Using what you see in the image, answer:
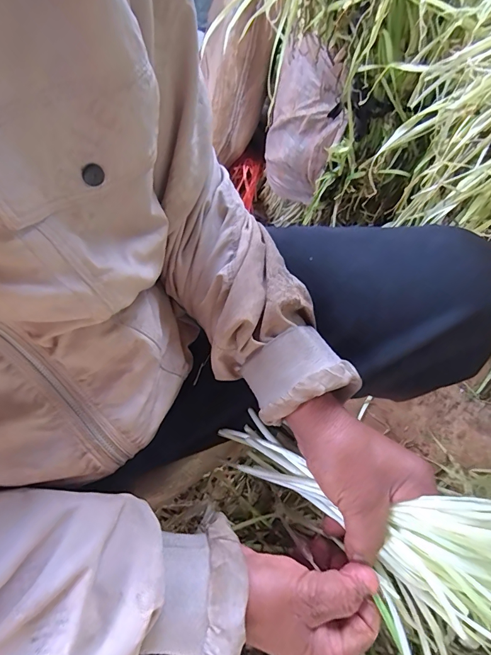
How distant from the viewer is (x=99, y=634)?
24.3 cm

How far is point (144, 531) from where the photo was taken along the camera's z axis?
28.3cm

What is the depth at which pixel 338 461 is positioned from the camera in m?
0.292

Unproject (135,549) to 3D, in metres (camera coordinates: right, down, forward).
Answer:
(-0.077, 0.156, 0.272)

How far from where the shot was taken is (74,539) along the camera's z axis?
0.844 ft

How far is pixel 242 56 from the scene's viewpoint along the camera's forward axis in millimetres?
759

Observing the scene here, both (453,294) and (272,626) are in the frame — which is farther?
(453,294)

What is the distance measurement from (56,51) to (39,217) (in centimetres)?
7.6

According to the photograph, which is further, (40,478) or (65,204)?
(40,478)

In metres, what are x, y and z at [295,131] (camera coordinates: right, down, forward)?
(0.093, -0.366, 0.723)

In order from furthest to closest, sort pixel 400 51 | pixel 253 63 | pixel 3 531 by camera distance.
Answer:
pixel 253 63 > pixel 400 51 > pixel 3 531

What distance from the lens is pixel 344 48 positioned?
0.567 m

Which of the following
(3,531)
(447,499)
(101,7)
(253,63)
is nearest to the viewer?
(101,7)

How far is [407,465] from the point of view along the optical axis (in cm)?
29.8

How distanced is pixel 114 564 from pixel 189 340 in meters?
0.189

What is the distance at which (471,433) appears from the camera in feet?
2.417

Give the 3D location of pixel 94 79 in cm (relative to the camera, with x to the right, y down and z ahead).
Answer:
(-7.4, -12.2, 19.1)

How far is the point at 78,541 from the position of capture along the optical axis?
0.843 ft

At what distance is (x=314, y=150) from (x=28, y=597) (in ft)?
2.387

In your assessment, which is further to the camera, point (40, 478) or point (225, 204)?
point (225, 204)

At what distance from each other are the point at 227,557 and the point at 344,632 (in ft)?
0.357

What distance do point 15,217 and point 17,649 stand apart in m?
0.264

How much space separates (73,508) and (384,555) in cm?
24.2
